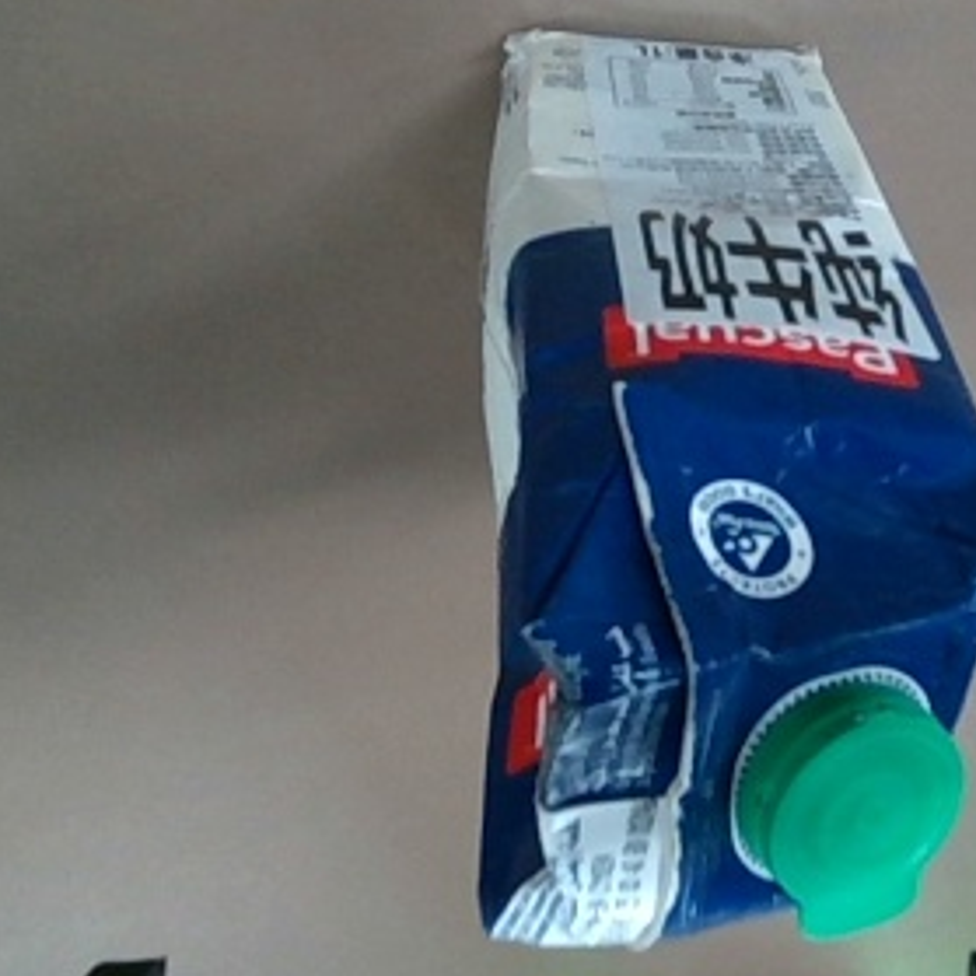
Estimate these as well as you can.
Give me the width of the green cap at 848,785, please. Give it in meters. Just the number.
0.030
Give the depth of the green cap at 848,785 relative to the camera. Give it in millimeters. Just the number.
178
